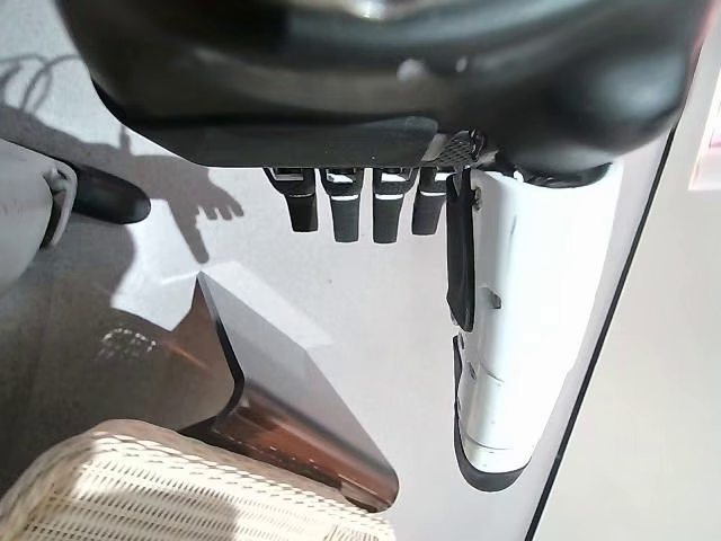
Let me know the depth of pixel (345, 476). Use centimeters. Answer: 38.3 cm
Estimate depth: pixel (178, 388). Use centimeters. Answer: 61.2 cm
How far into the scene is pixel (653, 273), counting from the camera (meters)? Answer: 1.613 m
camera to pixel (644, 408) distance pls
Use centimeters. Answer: 154.1 cm
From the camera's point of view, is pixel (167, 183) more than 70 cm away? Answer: No
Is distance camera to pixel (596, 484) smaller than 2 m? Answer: Yes
